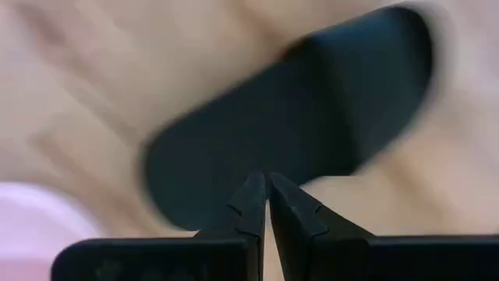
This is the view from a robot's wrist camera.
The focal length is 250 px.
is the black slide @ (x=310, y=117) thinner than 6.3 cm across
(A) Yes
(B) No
B
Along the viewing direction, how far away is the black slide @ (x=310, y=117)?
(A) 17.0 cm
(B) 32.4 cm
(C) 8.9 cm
A
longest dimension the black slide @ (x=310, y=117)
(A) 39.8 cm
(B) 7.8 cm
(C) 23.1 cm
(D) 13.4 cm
C
